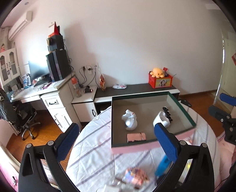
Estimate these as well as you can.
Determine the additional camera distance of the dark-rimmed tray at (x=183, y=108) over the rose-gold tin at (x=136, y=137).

54 mm

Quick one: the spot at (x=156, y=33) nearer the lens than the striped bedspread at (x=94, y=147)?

no

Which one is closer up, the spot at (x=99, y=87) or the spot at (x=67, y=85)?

the spot at (x=67, y=85)

